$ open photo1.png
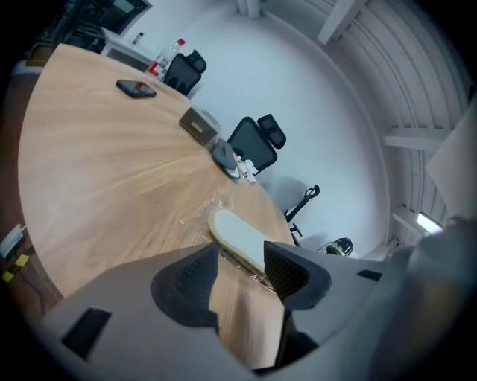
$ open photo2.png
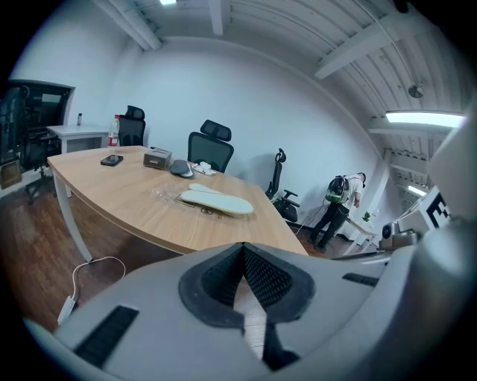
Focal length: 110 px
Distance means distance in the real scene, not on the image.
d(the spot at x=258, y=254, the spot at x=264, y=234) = 306 millimetres
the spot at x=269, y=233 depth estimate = 380 millimetres
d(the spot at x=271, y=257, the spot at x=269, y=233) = 333 millimetres
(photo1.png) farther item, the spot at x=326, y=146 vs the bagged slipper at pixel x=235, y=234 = the spot at x=326, y=146
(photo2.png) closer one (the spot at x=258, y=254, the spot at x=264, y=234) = the spot at x=258, y=254
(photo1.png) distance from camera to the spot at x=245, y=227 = 236 millimetres
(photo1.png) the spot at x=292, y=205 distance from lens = 1653 millimetres
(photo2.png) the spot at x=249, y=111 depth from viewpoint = 1479 millimetres
